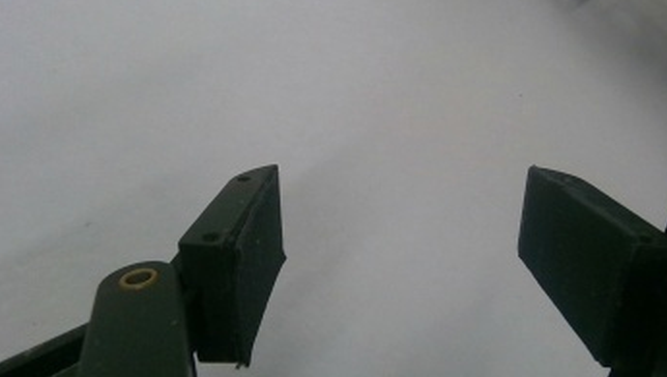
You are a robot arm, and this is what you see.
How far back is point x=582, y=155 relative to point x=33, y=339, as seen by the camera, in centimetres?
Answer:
11.2 cm
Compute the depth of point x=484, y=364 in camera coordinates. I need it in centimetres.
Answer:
16.4 cm
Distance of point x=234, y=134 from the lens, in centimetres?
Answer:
17.9 cm
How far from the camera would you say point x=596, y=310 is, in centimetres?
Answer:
7.5 cm
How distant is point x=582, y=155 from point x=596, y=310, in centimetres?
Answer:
19.7 cm
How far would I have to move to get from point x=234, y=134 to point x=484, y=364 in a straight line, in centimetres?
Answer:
13.9 cm
